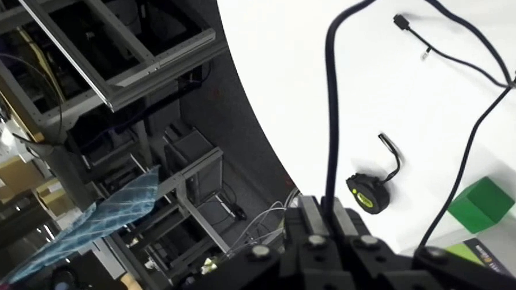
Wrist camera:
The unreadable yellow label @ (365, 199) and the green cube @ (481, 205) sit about 26.5 centimeters from each other.
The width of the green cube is 7.2 centimeters.
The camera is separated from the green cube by 57.3 centimeters.
